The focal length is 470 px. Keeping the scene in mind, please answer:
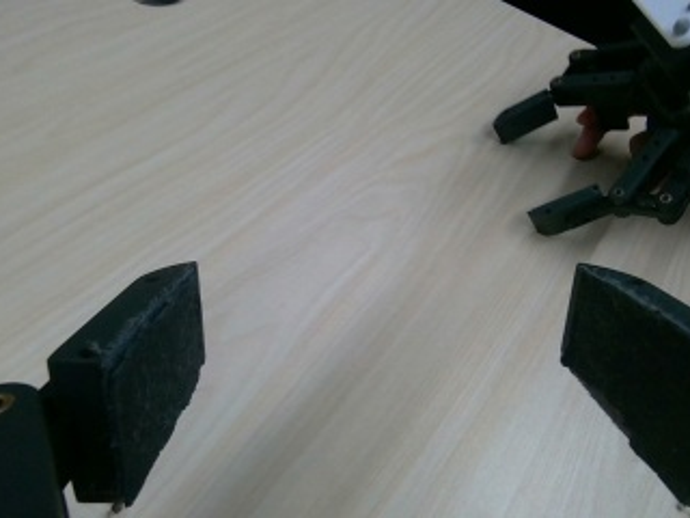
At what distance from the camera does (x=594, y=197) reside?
0.27m

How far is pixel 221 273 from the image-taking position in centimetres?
23.9

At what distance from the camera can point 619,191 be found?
0.25 meters

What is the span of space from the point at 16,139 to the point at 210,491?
0.23m

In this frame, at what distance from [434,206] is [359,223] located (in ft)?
0.17

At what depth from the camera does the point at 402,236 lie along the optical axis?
272mm

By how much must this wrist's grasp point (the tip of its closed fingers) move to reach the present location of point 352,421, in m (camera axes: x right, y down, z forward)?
(-0.006, 0.065, 0.093)

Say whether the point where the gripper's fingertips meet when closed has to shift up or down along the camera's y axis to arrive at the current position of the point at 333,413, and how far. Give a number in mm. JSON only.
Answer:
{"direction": "down", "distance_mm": 62}

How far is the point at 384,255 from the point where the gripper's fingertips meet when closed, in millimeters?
150

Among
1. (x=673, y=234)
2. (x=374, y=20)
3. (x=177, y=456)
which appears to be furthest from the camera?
(x=374, y=20)

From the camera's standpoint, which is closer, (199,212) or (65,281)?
(65,281)

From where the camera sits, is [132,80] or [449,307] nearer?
[449,307]

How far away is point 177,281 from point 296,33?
0.35m

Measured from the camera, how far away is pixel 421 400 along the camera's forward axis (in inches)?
8.52

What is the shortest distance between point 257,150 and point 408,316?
0.14 m

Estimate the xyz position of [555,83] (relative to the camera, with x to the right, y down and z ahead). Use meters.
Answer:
(0.138, -0.115, 0.305)

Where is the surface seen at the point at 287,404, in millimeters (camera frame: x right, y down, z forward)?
(-25, 64, 206)

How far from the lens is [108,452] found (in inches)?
2.46

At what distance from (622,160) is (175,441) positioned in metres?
0.35

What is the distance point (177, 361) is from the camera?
3.18 inches

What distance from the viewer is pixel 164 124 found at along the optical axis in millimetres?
296

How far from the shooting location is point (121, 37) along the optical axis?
340 mm

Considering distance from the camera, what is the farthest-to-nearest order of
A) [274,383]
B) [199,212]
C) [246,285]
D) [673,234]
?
[673,234]
[199,212]
[246,285]
[274,383]

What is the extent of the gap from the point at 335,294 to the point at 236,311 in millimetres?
51

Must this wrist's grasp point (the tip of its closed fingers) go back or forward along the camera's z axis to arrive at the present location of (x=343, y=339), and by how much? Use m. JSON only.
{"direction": "forward", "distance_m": 0.116}

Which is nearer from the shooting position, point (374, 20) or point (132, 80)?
point (132, 80)

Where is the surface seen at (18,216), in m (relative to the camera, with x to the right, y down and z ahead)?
(-0.170, -0.022, 0.240)
